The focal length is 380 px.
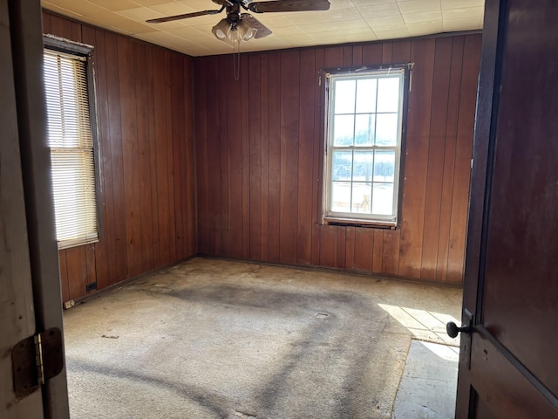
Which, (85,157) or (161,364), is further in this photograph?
(85,157)

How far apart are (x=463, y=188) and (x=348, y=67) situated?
70.7 inches

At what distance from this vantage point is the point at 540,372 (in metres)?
0.82

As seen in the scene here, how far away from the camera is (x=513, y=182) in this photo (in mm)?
938

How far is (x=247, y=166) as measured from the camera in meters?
4.86

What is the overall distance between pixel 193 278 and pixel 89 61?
244 cm

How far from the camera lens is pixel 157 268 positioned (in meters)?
4.58

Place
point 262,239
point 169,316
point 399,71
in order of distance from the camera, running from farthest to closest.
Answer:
point 262,239
point 399,71
point 169,316

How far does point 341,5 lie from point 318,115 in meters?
1.43

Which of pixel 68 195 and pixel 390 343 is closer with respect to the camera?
pixel 390 343

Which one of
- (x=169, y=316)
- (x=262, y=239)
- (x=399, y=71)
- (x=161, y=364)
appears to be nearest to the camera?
(x=161, y=364)

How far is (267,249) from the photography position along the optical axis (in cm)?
493

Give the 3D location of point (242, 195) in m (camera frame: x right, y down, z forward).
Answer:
(-0.47, -0.19, 4.95)

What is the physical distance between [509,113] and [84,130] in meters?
3.56

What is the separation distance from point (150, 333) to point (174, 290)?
100 cm

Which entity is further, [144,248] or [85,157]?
[144,248]

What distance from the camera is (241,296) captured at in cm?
385

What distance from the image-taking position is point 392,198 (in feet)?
14.1

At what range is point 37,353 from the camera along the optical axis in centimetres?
73

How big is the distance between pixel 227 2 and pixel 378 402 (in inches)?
103

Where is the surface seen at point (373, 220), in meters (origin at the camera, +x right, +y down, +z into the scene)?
(1.08, 0.12, 4.39)

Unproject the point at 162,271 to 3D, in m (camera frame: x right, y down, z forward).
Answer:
(-1.40, 0.75, 4.59)

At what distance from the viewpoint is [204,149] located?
16.6 ft
